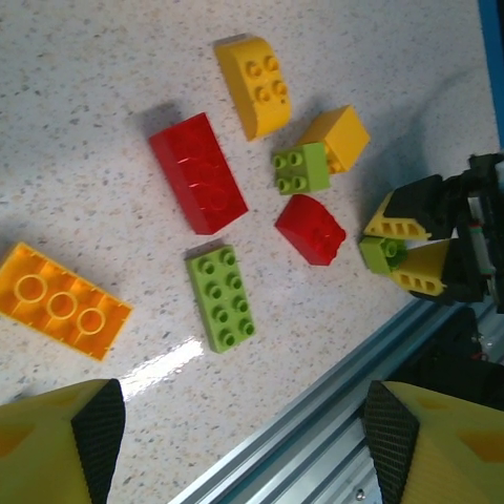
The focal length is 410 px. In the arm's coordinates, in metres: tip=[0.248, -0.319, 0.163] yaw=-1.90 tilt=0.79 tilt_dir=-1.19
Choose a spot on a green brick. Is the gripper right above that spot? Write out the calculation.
Green brick: pixel (214, 270)
Spot straight below the gripper: (84, 322)
Offset right in the image ~ 0.080 m
Offset up in the image ~ 0.024 m
Image right, in the arm's axes = (cos(yaw), sin(yaw)) = (cos(-1.90), sin(-1.90)) = (-0.323, -0.946)
Image up, in the arm's axes = (-sin(yaw), cos(yaw)) = (0.946, -0.323)
Move = offset right * image right + offset up * image up = 0.080 * (-0.323, -0.946) + 0.024 * (0.946, -0.323) = (-0.003, -0.083) m
Target = tip + move = (0.248, -0.319) + (-0.003, -0.083) = (0.245, -0.402) m
Length of the move = sqrt((-0.003)**2 + (-0.083)**2) = 0.083 m
Lined up (within 0.02 m)? 0.083 >= 0.02, so no
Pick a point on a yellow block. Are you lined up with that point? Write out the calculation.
Yellow block: pixel (247, 60)
Spot straight below the gripper: (84, 322)
Offset right in the image ~ 0.097 m
Offset up in the image ~ 0.155 m
Image right, in the arm's axes = (cos(yaw), sin(yaw)) = (cos(-1.90), sin(-1.90)) = (-0.323, -0.946)
Image up, in the arm's axes = (-sin(yaw), cos(yaw)) = (0.946, -0.323)
Move = offset right * image right + offset up * image up = 0.097 * (-0.323, -0.946) + 0.155 * (0.946, -0.323) = (0.115, -0.142) m
Target = tip + move = (0.248, -0.319) + (0.115, -0.142) = (0.363, -0.461) m
Length of the move = sqrt(0.115**2 + (-0.142)**2) = 0.183 m
Lined up (within 0.02 m)? 0.183 >= 0.02, so no
